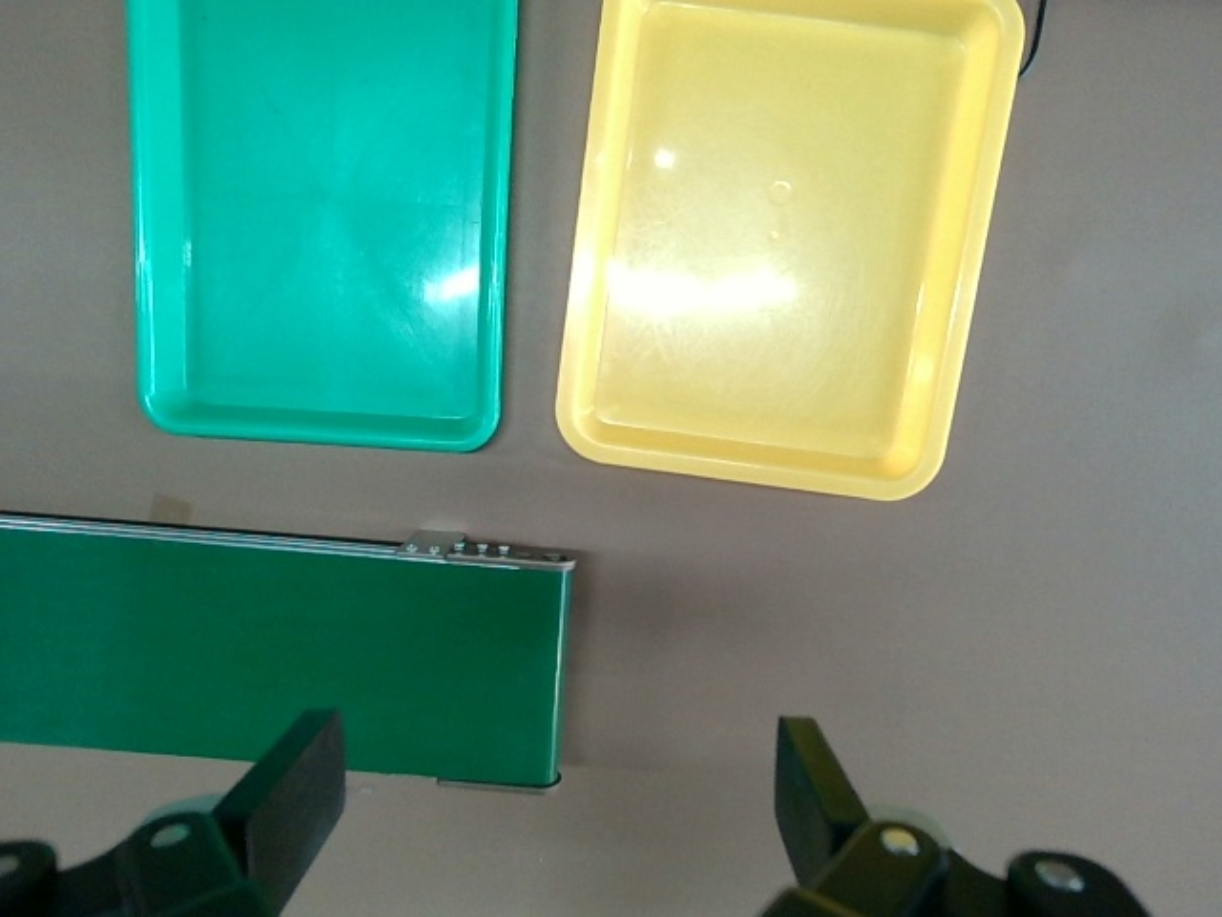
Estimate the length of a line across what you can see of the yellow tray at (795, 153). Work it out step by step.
Real size: about 26.3 cm
Edge pixels: (581, 205), (981, 254)
Apparent size = sqrt((981 - 581)^2 + (254 - 205)^2) = 403 px
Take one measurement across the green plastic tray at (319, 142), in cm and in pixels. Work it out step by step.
Real size: about 25.0 cm
Edge pixels: (136, 225), (505, 225)
Apparent size = 505 - 136 = 369 px
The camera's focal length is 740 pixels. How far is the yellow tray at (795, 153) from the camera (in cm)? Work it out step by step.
Distance from the camera = focal length * real size / apparent size = 740 * 26.3 / 403 = 48.3 cm
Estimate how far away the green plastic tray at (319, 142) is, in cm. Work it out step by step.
Distance from the camera = focal length * real size / apparent size = 740 * 25.0 / 369 = 50.1 cm
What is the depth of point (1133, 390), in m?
0.514
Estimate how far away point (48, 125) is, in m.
0.509
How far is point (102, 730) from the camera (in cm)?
49.5
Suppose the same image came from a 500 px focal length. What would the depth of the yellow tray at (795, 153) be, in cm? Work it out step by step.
Distance from the camera = focal length * real size / apparent size = 500 * 26.3 / 403 = 32.6 cm
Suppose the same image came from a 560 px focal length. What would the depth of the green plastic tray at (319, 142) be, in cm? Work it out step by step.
Distance from the camera = focal length * real size / apparent size = 560 * 25.0 / 369 = 37.9 cm
